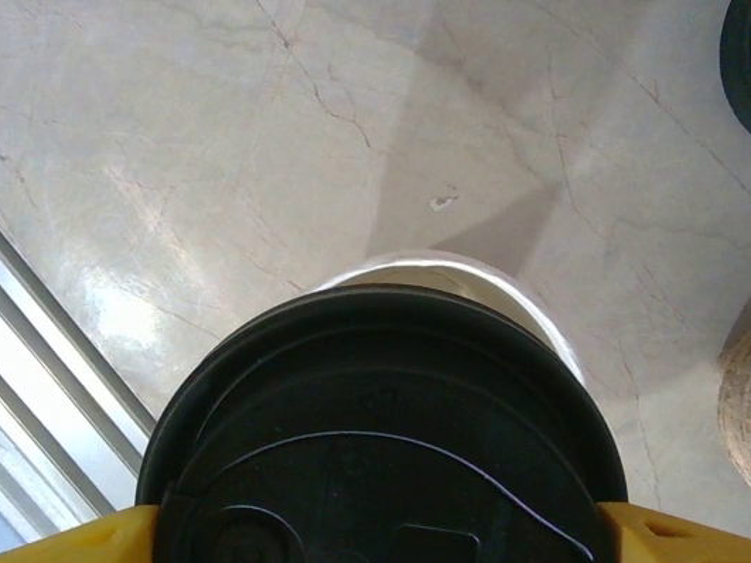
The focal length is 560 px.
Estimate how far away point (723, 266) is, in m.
0.23
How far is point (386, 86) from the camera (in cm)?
22.3
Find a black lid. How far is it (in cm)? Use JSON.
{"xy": [379, 473], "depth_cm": 8.4}
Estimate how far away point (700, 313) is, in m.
0.23
